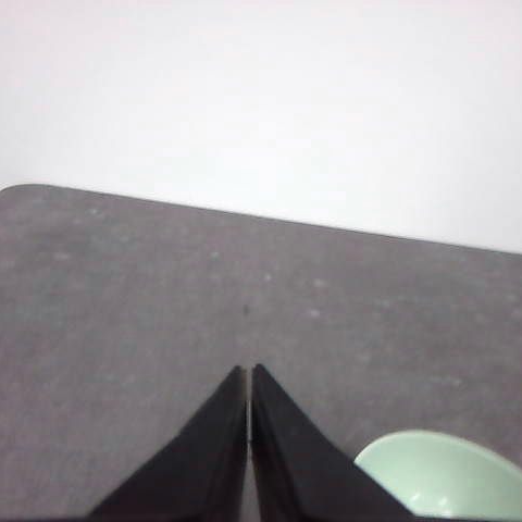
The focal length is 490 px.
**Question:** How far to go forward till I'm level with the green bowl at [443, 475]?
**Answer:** 15.3 cm

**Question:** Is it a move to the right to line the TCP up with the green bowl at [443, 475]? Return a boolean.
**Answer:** True

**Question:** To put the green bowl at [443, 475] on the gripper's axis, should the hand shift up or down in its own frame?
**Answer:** Down

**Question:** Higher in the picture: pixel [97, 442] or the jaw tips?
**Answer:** The jaw tips

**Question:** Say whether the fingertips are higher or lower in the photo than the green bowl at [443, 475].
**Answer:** Higher

